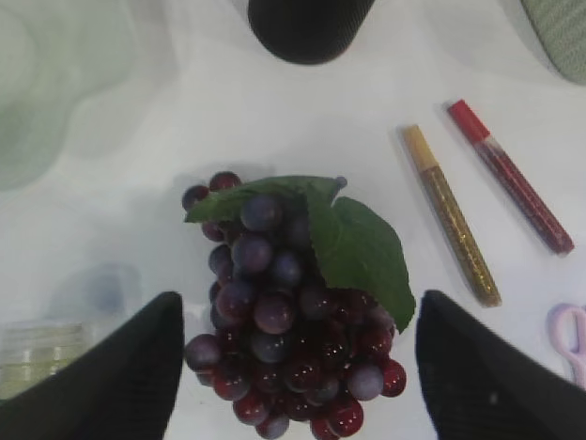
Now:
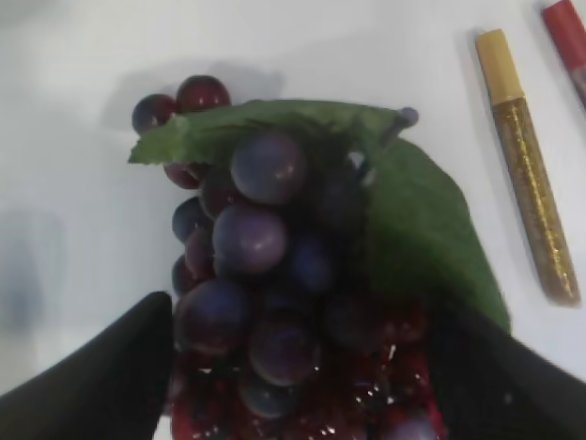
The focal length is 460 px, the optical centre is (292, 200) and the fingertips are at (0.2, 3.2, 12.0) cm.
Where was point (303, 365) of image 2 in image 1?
[286, 320]
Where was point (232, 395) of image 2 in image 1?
[249, 358]
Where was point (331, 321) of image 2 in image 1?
[303, 301]
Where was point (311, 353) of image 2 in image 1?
[290, 314]
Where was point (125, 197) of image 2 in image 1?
[178, 249]
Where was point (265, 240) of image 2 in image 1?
[260, 252]
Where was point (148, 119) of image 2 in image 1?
[192, 200]
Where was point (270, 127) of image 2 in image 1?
[262, 193]
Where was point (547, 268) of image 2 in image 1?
[473, 280]
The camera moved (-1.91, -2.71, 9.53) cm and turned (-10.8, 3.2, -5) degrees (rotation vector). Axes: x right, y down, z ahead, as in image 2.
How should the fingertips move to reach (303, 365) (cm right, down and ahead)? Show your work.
In image 1: (286, 320)
Lens distortion: small
Corrected for the turn = (286, 320) rotated by (10.8, -3.2, 5) degrees = (254, 229)
Disparity in y = 229 - 365 = -136 px
Pixels from centre = 229 - 200 = 29 px
Depth = (focal length * move down - pixels from centre * move ahead) / disparity = (460 * (-2.71) - 29 * 9.53) / (-136) = (-1246.6 - 276.37) / (-136) = -1522.97 / (-136) = 11.2 cm
Right of the camera = (x - centre x) * depth / focal length = (303 - 292) * 11.2 / 460 = 0.3 cm
Down from the camera = (y - centre y) * depth / focal length = (365 - 200) * 11.2 / 460 = 4.0 cm
From the fingertips = (right, down, depth) - fingertips = (0.3, 4.0, 11.2) - (0.2, 3.2, 12.0) = (0.1, 0.8, -0.8) cm
Between the fingers? yes
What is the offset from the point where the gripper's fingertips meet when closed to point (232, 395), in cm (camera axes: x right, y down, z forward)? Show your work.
In image 1: (249, 358)
Lens distortion: small
Corrected for the turn = (249, 358) rotated by (10.8, -3.2, 5) degrees = (216, 262)
Disparity in y = 262 - 395 = -133 px
Pixels from centre = 262 - 200 = 62 px
Depth = (focal length * move down - pixels from centre * move ahead) / disparity = (460 * (-2.71) - 62 * 9.53) / (-133) = (-1246.6 - 590.86) / (-133) = -1837.46 / (-133) = 13.8 cm
Right of the camera = (x - centre x) * depth / focal length = (232 - 292) * 13.8 / 460 = -1.8 cm
Down from the camera = (y - centre y) * depth / focal length = (395 - 200) * 13.8 / 460 = 5.8 cm
From the fingertips = (right, down, depth) - fingertips = (-1.8, 5.8, 13.8) - (0.2, 3.2, 12.0) = (-2.0, 2.6, 1.8) cm
Between the fingers? no
